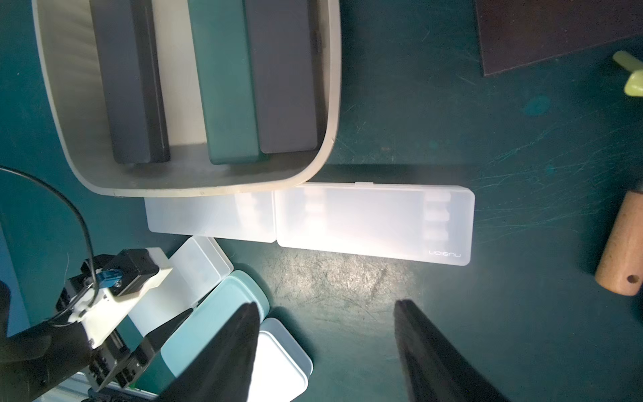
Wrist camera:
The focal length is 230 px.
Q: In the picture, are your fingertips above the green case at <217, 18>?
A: No
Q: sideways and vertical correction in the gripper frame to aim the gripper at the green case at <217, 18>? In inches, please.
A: Left 4.4 in, then up 5.3 in
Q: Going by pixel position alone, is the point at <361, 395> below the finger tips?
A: Yes
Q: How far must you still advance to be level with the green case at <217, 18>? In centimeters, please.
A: 22.0 cm
